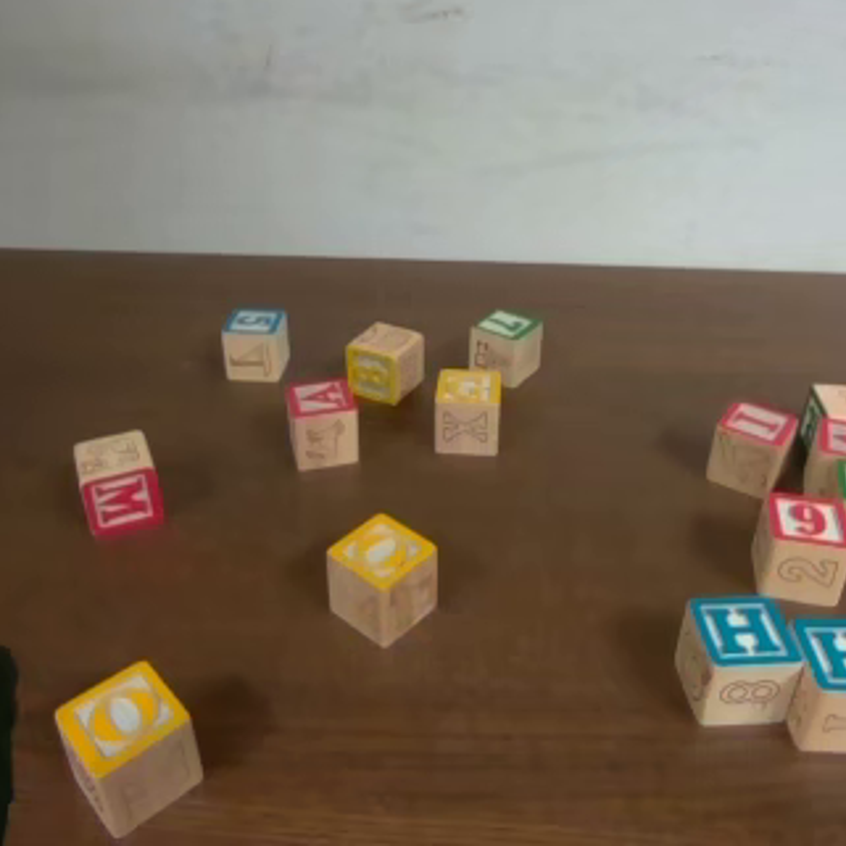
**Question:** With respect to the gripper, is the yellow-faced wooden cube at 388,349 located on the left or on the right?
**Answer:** Left!

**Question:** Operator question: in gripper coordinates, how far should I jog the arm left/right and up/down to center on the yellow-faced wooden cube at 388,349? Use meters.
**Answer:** You'd move 0.024 metres to the left and 0.116 metres down.

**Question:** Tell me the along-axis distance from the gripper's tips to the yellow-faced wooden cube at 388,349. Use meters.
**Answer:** 0.341 metres from the fingertips.

